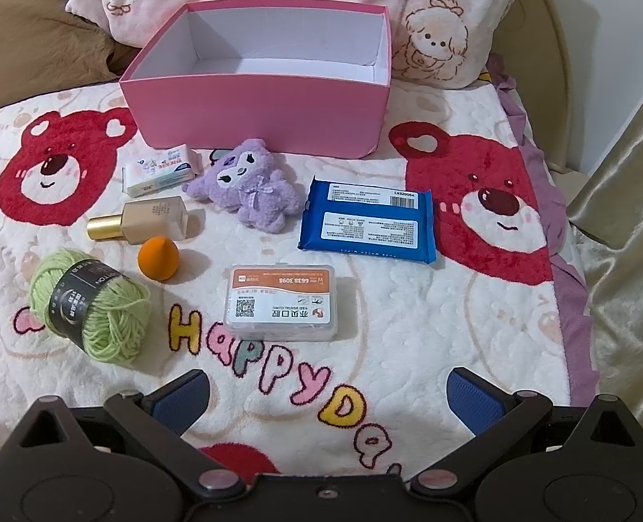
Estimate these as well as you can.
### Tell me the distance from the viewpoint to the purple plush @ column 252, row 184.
about 35.2 centimetres

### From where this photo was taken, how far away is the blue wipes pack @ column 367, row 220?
about 35.4 centimetres

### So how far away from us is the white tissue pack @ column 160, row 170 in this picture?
about 38.1 centimetres

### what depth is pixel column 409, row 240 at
about 34.2 centimetres

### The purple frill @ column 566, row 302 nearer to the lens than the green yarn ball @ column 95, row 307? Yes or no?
no

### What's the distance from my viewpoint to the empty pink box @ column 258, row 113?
about 36.2 centimetres

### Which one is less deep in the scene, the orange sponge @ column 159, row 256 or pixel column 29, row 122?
the orange sponge @ column 159, row 256

